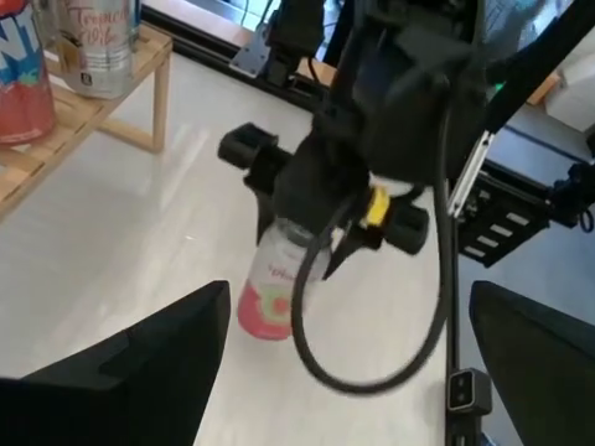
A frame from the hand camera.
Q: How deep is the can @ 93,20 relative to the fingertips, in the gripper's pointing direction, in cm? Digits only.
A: 23.8
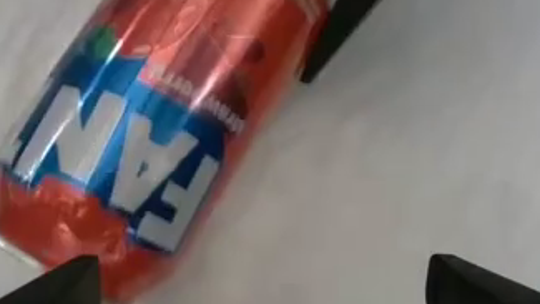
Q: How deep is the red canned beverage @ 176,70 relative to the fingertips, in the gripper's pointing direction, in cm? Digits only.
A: 4.4
